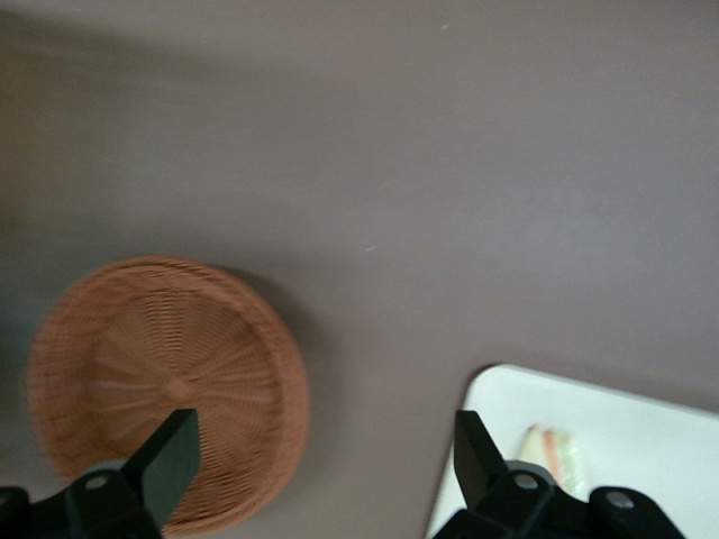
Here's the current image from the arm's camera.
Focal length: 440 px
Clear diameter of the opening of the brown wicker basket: 27 cm
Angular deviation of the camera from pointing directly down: 7°
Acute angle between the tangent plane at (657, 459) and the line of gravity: 90°
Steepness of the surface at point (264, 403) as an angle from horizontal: 3°
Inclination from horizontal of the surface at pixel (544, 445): 1°
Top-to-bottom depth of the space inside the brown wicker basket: 4 cm
